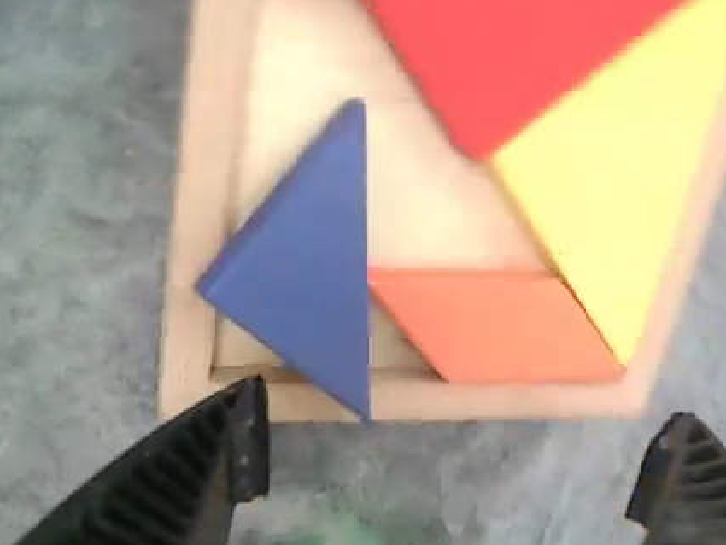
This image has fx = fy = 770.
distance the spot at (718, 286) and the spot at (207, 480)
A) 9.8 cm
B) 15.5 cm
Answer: B)
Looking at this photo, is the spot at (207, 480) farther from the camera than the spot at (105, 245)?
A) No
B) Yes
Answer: A)
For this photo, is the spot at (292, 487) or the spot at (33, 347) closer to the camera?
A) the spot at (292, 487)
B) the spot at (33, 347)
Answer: B)
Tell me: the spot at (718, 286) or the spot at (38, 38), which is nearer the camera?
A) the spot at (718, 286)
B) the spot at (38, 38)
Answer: B)
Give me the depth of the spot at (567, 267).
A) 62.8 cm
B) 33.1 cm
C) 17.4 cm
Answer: C)
